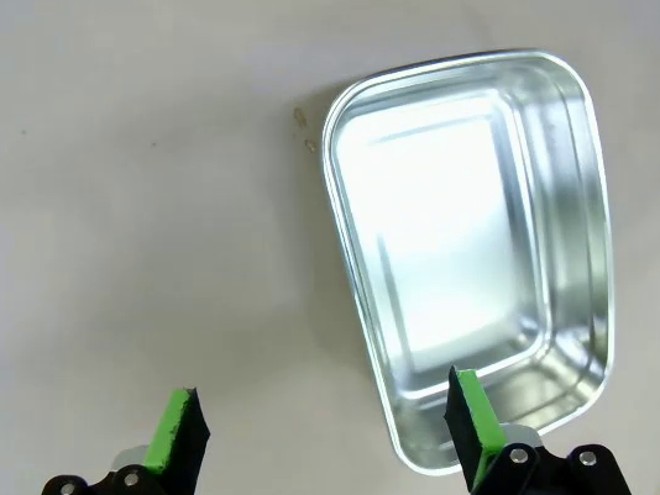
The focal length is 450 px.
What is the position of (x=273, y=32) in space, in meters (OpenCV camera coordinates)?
(-0.027, -0.105, 0.201)

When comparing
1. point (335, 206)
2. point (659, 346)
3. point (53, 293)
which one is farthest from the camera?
point (659, 346)

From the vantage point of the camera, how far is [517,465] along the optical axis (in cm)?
8.7

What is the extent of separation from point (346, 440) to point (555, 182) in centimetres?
18.7

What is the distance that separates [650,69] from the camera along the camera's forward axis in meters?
0.234

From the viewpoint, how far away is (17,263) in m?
0.201

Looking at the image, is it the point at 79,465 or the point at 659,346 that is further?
the point at 659,346

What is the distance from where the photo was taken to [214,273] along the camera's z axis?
0.719 ft

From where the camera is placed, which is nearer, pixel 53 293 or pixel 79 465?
pixel 53 293

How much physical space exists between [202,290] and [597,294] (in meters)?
0.202

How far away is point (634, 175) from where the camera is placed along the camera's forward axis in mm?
246

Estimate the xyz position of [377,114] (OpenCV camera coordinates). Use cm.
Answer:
(2.4, -6.6, 21.4)

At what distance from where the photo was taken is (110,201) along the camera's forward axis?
0.670 feet

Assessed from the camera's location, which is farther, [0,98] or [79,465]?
[79,465]

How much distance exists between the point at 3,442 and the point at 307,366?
0.212 m

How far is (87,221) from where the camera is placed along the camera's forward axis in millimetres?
204

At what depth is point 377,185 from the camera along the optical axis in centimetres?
22.1

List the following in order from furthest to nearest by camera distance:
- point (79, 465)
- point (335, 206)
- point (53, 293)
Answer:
1. point (79, 465)
2. point (53, 293)
3. point (335, 206)

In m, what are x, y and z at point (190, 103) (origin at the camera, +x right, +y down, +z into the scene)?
(-0.066, -0.070, 0.201)

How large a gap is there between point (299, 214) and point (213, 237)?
0.145 ft

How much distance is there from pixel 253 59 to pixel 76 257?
5.30 inches

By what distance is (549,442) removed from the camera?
27.8 cm

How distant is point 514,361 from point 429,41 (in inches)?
7.56
